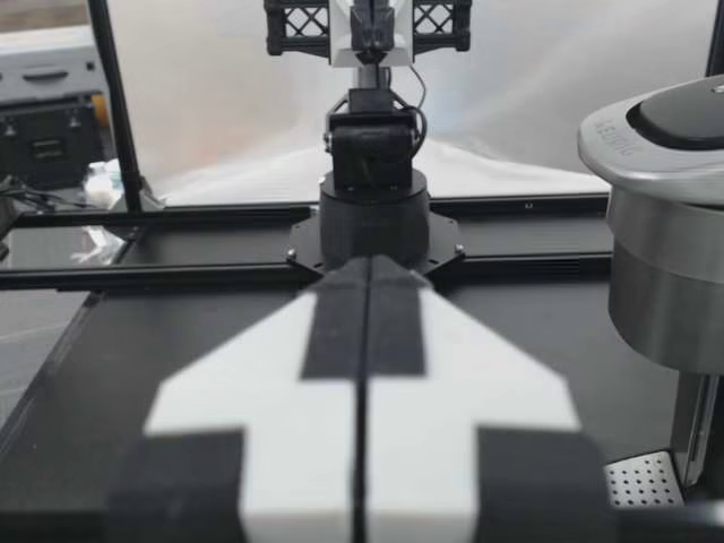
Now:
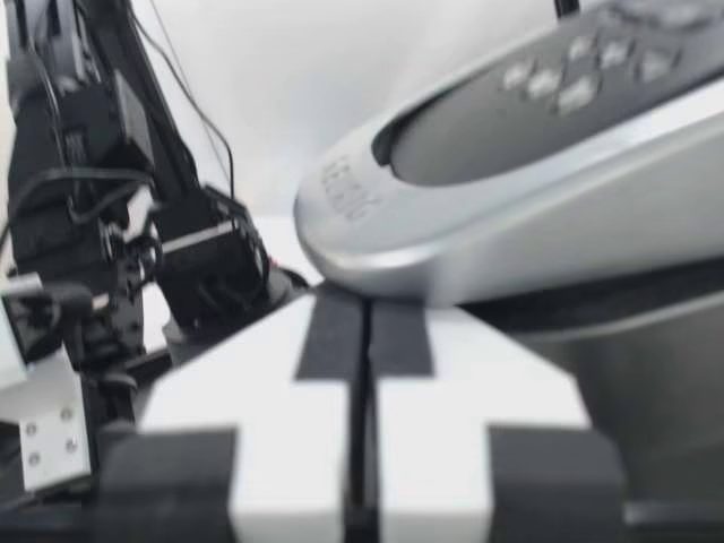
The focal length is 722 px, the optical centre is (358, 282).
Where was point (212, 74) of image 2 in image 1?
out of view
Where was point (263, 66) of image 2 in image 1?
out of view
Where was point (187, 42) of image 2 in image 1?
out of view
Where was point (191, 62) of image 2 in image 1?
out of view
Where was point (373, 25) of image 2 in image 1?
out of view
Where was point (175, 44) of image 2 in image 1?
out of view
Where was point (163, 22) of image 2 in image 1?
out of view
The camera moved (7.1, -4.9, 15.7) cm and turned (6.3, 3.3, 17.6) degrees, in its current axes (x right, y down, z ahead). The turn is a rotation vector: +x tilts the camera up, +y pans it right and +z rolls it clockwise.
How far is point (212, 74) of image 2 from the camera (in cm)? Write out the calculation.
In image 1: out of view, so can't triangulate
Estimated depth: about 84.8 cm
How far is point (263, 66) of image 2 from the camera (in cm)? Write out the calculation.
In image 1: out of view, so can't triangulate
Estimated depth: about 82.6 cm
